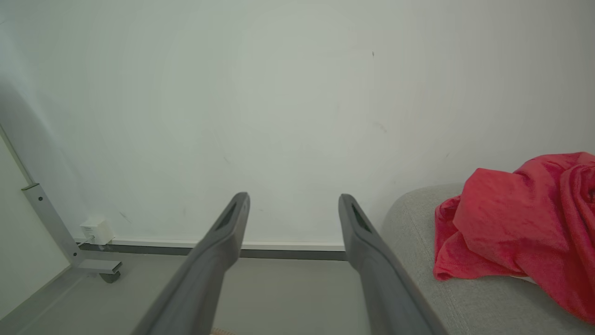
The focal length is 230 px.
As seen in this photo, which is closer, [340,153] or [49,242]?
[340,153]

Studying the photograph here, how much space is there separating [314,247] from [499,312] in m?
0.557

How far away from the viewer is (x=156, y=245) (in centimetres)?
87.1

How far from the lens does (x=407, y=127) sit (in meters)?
0.542

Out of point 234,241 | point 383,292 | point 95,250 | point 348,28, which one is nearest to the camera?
point 383,292

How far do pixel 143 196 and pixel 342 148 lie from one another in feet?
2.277

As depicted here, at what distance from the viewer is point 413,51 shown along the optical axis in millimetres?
471

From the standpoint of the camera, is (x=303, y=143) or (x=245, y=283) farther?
(x=245, y=283)

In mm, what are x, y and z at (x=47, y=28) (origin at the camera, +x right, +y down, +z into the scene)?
(-681, -434, 573)

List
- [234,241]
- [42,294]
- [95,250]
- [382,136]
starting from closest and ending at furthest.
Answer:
[234,241] < [382,136] < [42,294] < [95,250]

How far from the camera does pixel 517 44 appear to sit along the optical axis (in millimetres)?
428

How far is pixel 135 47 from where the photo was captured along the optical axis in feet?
1.851

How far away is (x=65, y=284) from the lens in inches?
29.93

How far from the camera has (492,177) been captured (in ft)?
0.850

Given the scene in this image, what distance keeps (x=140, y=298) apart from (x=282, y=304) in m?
0.467

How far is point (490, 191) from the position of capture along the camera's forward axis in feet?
0.812

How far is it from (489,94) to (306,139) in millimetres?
426

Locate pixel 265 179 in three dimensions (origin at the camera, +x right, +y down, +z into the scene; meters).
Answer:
(-0.087, -0.018, 0.673)

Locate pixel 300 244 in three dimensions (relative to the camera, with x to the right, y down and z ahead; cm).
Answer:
(1.7, 19.8, 75.5)

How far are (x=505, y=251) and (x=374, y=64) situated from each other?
1.432 feet

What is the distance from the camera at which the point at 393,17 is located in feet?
1.480

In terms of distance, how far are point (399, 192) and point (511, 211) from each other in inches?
15.96

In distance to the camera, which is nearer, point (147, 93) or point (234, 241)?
point (234, 241)
